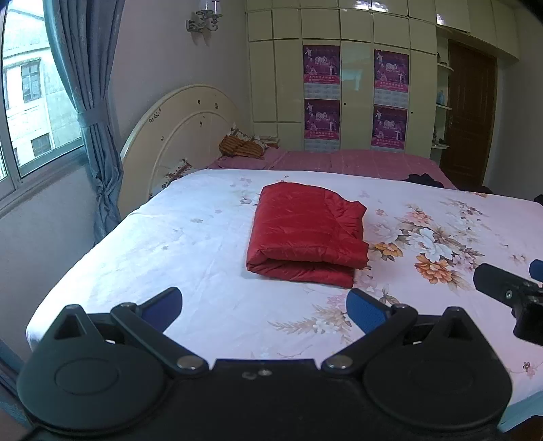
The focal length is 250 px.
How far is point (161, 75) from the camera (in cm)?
117.2
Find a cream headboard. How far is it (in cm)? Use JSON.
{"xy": [176, 136], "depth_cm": 135.2}
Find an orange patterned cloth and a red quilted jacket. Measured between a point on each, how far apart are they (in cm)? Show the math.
Orange patterned cloth: at (242, 148), depth ~ 198.1 cm
Red quilted jacket: at (305, 231), depth ~ 47.4 cm
Gap across the image ~ 72.1 cm
Depth gap = 198.1 - 47.4 = 150.7 cm
Distance = sqrt(gap across the image**2 + depth gap**2) = sqrt(72.1**2 + 150.7**2) = 167.1 cm
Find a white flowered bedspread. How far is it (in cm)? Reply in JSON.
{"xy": [169, 244], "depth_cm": 56.3}
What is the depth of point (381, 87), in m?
2.101
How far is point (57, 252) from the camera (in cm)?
75.1
